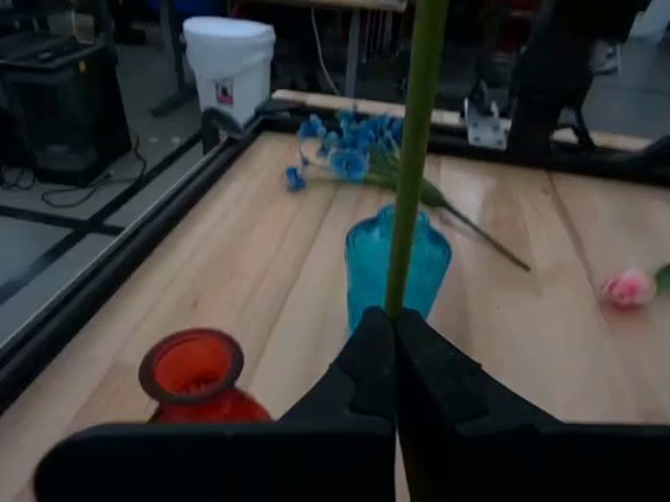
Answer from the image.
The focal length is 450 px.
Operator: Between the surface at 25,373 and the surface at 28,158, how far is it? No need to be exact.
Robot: Around 215 cm.
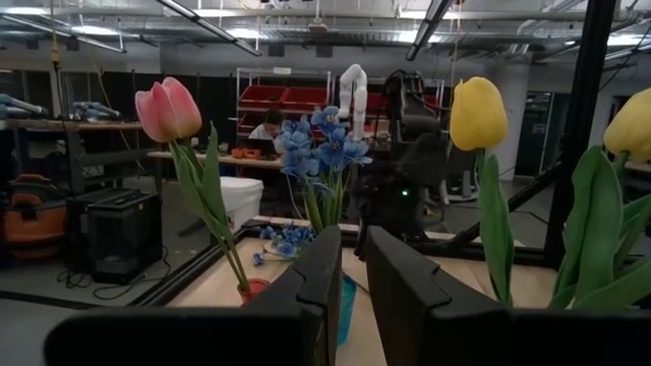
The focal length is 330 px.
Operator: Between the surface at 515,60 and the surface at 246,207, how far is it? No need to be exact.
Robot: Around 455 cm.
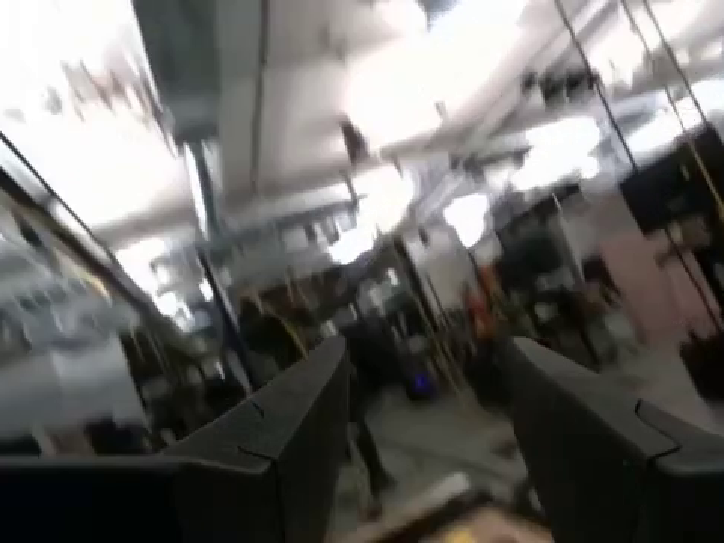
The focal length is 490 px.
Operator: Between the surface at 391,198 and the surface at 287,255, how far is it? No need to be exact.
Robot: Around 125 cm.
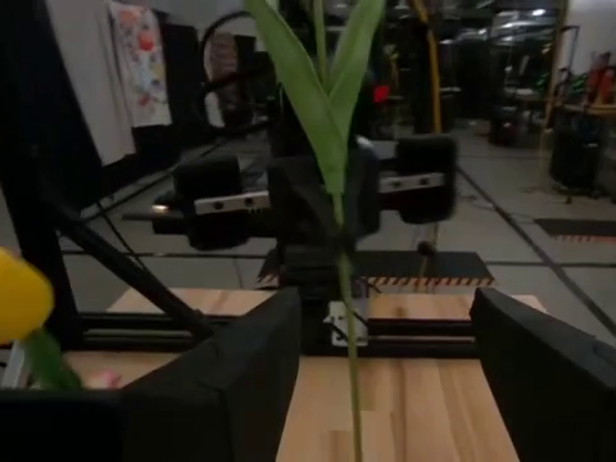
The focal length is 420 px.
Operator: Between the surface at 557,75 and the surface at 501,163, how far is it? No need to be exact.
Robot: Around 120 cm.
